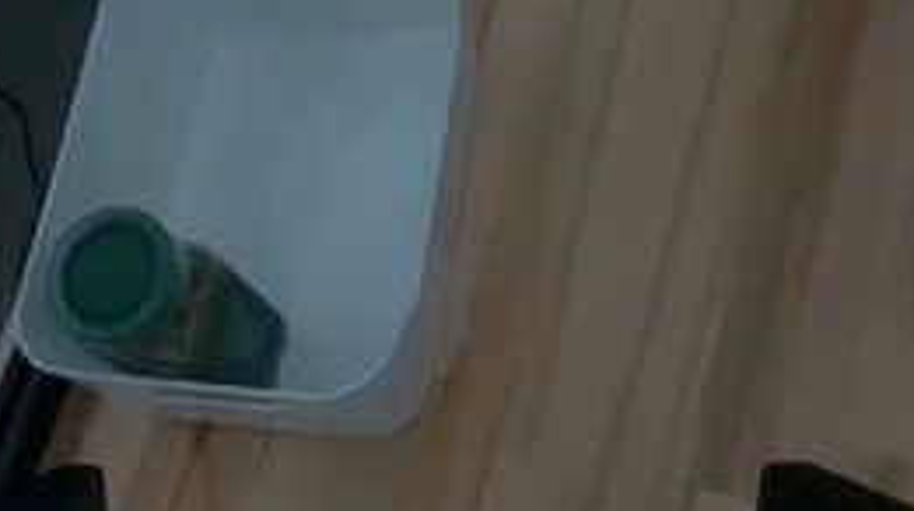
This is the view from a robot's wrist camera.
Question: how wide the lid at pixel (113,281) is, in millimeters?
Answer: around 41 millimeters

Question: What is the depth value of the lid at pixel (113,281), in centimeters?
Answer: around 35.1 centimeters

